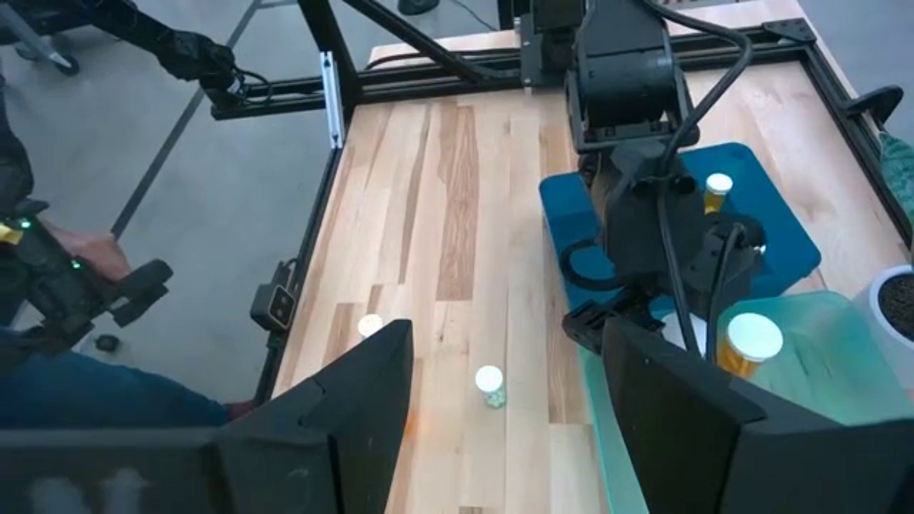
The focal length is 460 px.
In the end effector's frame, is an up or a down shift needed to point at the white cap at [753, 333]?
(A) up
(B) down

B

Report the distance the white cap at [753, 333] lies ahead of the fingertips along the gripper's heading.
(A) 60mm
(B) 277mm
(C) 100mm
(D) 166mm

B

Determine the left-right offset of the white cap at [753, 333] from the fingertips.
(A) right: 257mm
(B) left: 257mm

A

